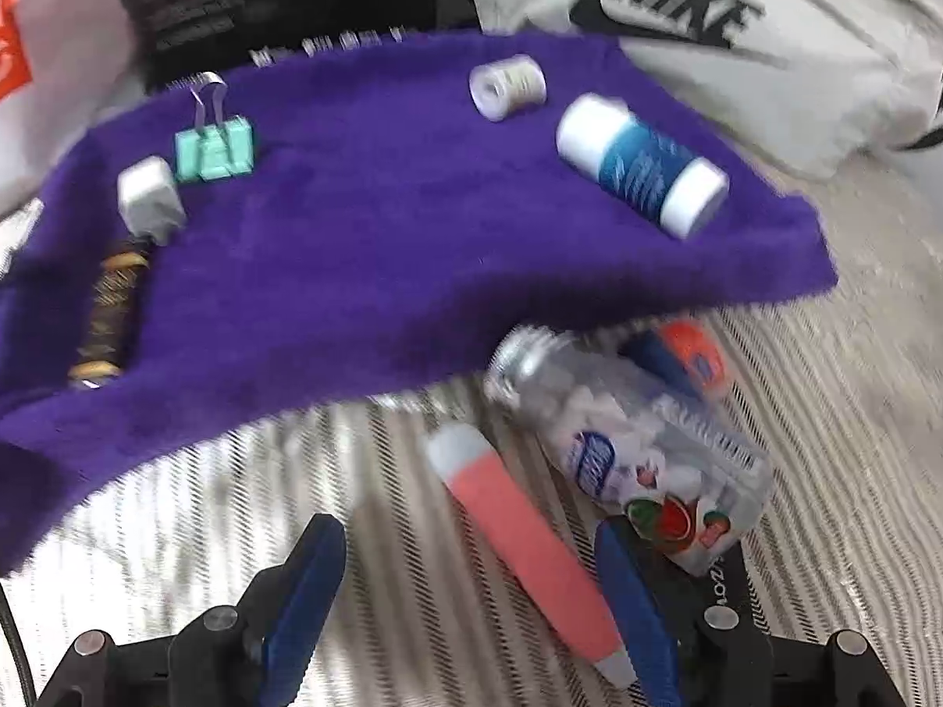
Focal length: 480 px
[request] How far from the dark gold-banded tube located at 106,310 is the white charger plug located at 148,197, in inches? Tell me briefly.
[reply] About 2.1 inches, straight-line.
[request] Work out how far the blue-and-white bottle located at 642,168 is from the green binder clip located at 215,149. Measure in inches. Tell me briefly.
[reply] About 7.9 inches apart.
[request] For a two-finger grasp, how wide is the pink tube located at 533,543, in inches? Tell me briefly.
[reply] I'd estimate 0.6 inches.
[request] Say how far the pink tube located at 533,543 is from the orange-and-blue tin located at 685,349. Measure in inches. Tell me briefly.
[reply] Looks like 3.1 inches.
